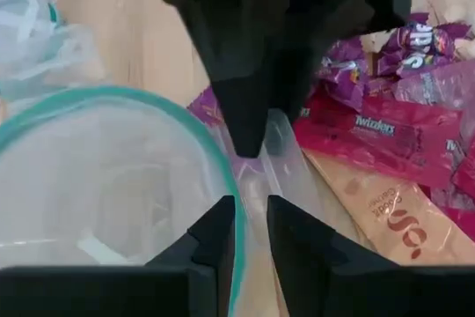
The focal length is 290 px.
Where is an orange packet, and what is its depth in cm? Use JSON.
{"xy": [412, 233], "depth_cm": 19.4}
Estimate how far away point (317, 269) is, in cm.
6.1
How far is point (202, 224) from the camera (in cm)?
7.9
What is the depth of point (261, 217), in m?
0.22
